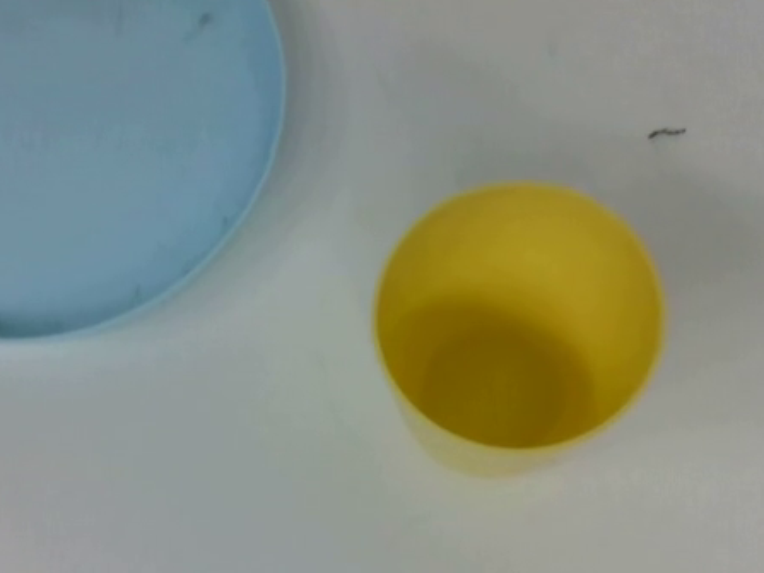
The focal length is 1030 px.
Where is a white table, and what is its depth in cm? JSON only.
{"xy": [88, 568], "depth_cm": 37.4}
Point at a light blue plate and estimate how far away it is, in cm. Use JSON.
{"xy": [36, 151], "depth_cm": 41.4}
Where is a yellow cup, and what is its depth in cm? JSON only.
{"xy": [518, 322], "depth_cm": 35.9}
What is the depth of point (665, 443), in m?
0.363
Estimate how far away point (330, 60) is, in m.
0.411
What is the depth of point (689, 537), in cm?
35.5
